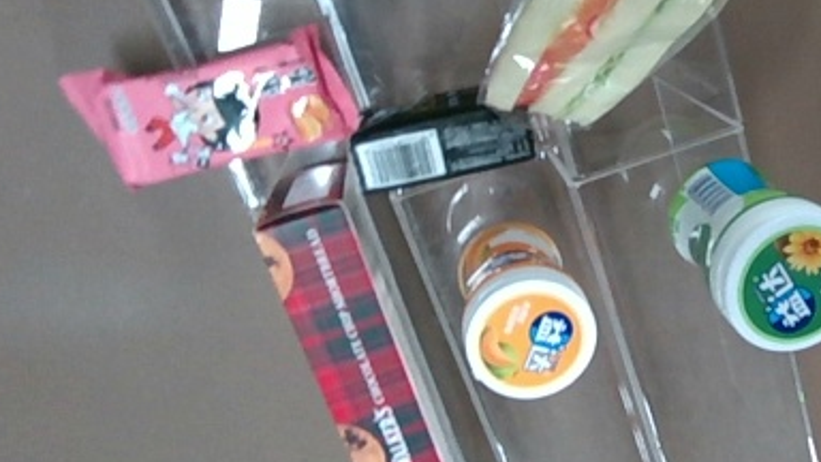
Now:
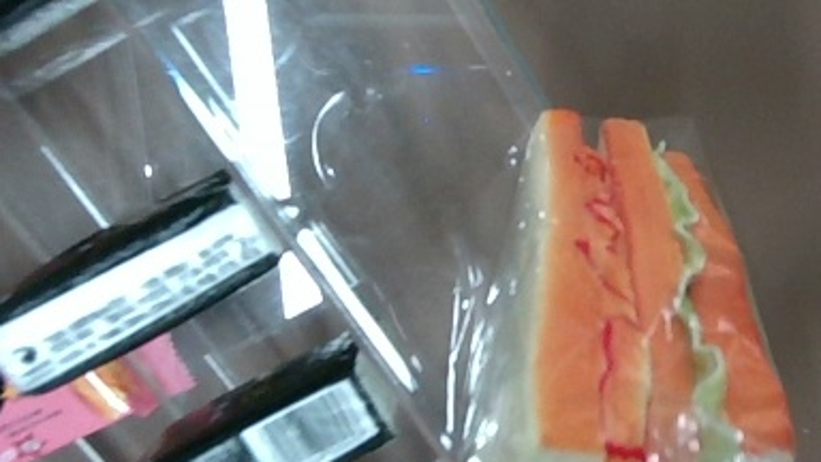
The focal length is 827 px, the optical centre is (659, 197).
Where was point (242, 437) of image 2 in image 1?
out of view
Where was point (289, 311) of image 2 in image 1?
out of view
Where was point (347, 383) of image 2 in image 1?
out of view
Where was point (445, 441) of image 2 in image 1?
out of view
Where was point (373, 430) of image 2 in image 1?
out of view
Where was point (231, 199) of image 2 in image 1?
out of view
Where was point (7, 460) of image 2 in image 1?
out of view
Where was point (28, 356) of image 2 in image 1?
out of view
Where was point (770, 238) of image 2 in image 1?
out of view
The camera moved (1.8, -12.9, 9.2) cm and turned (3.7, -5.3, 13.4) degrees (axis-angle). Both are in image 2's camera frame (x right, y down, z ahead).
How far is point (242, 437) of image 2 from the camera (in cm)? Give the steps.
Same point in image 1: out of view, so can't triangulate
Estimated depth ≈ 22.6 cm
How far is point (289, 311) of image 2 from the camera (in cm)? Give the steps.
Same point in image 1: out of view, so can't triangulate
Estimated depth ≈ 34.7 cm
